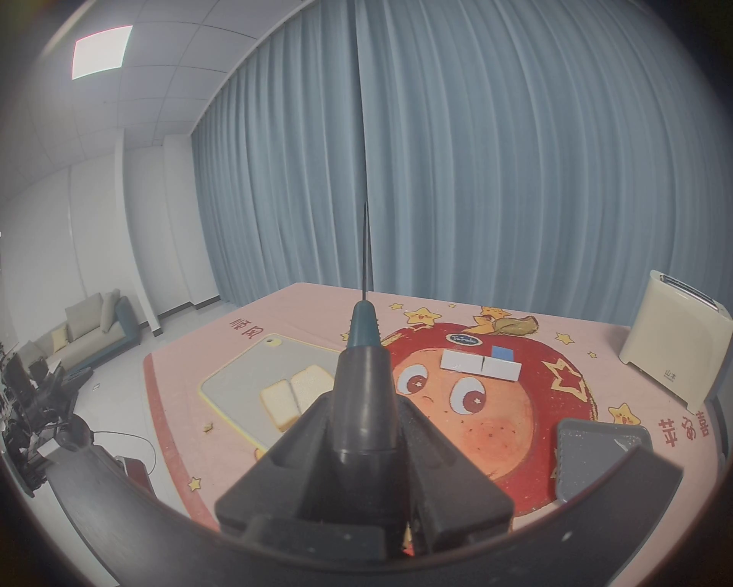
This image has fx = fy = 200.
[INFO] distance from camera to the spot at pixel x=211, y=392 (cm): 24.9
[INFO] the spot at pixel x=323, y=399 distance from the spot at pixel x=512, y=258 (cm): 95.8
[INFO] distance from camera to the spot at pixel x=218, y=375 (cm): 28.9
[INFO] measured depth of the spot at pixel x=254, y=370 (cm): 30.2
